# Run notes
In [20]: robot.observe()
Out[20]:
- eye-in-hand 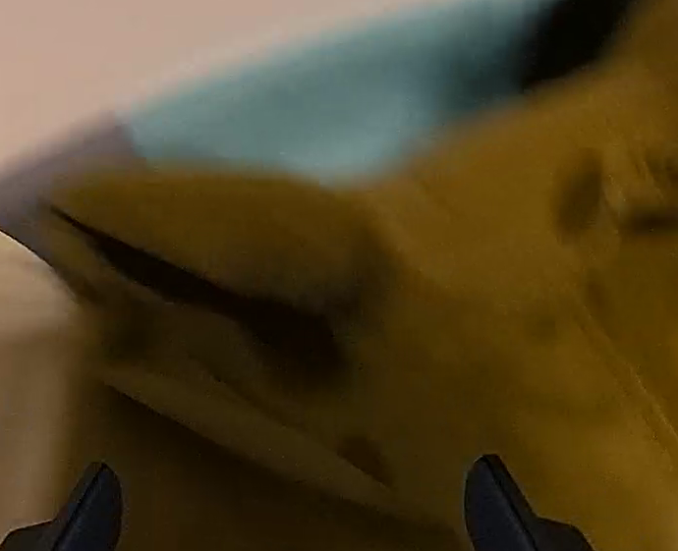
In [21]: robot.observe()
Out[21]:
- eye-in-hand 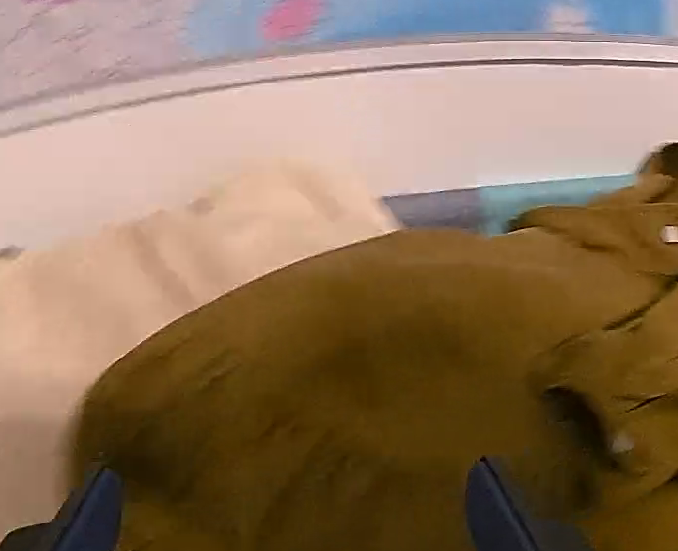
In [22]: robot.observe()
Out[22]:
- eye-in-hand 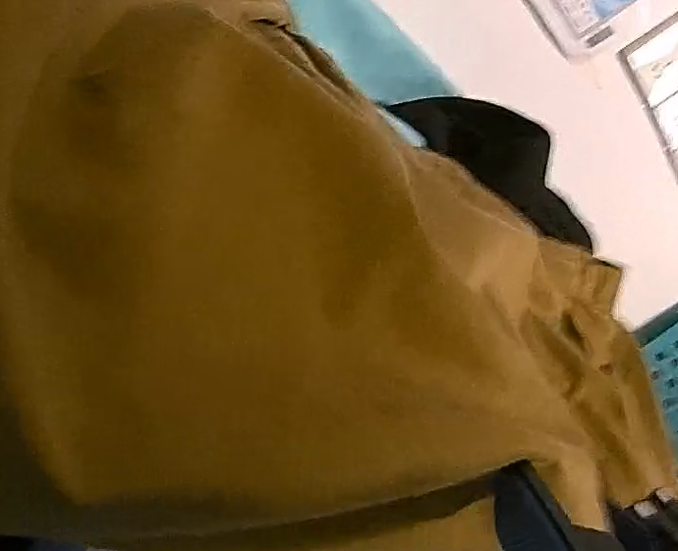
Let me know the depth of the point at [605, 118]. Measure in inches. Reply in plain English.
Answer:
The point at [605, 118] sits about 21.0 inches away.
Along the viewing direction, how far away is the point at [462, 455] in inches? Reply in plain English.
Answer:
3.6 inches from the camera.
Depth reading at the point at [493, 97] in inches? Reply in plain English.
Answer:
Somewhere near 19.1 inches.
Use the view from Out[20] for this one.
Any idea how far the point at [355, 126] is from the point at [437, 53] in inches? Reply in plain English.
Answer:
2.1 inches
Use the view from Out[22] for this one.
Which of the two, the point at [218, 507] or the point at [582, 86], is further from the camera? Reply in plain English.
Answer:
The point at [582, 86] is more distant.
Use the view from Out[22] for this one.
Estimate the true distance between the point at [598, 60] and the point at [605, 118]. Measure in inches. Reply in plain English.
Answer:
About 2.9 inches, straight-line.
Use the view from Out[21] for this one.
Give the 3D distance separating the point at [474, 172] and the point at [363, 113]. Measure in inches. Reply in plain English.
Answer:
About 3.8 inches.
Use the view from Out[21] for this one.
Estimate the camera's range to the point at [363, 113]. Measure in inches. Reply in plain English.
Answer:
14.6 inches from the camera.
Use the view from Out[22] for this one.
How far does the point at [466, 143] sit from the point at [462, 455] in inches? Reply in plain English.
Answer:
I get 14.4 inches.
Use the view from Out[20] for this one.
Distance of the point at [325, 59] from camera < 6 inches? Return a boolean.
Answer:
false
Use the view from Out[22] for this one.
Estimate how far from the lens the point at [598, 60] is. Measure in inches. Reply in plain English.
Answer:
Somewhere near 18.7 inches.
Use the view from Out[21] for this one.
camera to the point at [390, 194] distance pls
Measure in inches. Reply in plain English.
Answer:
15.9 inches from the camera.
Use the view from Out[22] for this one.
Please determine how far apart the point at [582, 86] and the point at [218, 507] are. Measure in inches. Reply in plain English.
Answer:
Looks like 20.7 inches.
